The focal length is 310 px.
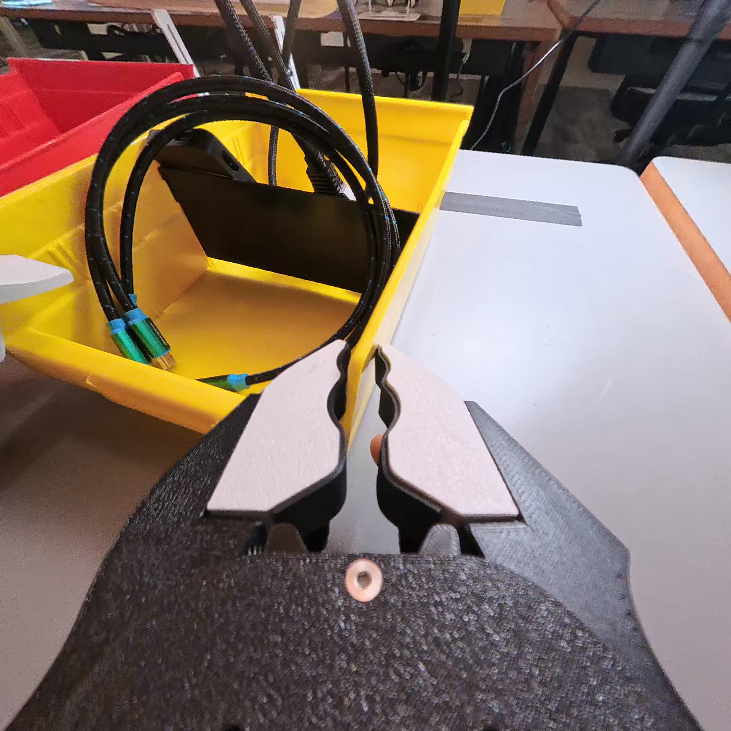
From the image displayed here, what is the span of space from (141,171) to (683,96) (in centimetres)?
219.7

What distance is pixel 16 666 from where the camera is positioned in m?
0.129

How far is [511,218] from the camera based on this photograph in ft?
1.135

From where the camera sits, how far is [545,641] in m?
0.043

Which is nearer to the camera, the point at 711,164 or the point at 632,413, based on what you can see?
the point at 632,413

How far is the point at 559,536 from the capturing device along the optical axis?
60 millimetres

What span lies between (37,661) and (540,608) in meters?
0.205

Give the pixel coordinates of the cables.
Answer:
(110, 253)

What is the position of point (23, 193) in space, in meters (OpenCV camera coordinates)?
(-0.178, -0.089, 0.160)

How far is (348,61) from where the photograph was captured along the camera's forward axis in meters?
1.260

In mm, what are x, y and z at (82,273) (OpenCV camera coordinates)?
(-177, -58, 192)

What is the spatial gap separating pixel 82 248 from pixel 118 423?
0.111m

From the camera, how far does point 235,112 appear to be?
0.172 metres

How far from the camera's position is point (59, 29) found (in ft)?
4.731

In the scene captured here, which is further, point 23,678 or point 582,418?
point 582,418

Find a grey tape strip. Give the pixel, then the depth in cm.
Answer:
[510,207], 36.0 cm

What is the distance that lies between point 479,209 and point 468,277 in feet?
0.429

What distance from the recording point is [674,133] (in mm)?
1391

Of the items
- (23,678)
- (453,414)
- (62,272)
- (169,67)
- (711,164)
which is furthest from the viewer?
(711,164)
